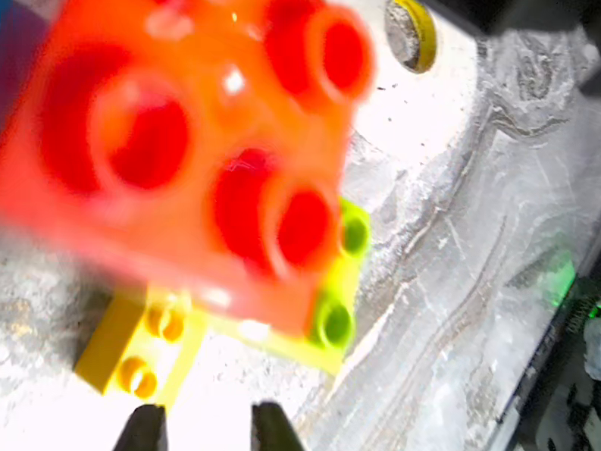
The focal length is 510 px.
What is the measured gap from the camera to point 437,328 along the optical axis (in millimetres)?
287

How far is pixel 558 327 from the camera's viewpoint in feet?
1.203

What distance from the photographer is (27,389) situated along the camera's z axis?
153mm

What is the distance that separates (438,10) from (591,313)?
32.0cm

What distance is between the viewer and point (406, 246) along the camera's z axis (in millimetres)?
275

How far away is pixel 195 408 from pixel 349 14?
171mm

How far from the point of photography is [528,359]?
342 mm

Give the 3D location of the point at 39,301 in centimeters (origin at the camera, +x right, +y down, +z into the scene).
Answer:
(-8.4, 2.2, 15.5)

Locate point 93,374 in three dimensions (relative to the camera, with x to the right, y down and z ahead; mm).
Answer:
(-64, 42, 154)

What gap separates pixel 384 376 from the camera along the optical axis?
0.260 metres

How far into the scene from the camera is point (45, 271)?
0.156 metres

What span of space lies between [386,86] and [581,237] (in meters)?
0.219

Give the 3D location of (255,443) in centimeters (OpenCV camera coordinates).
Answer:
(-0.9, 3.3, 9.0)

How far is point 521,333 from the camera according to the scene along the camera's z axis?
0.339m

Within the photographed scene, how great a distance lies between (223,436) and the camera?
0.200 meters

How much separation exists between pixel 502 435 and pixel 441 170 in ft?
0.459
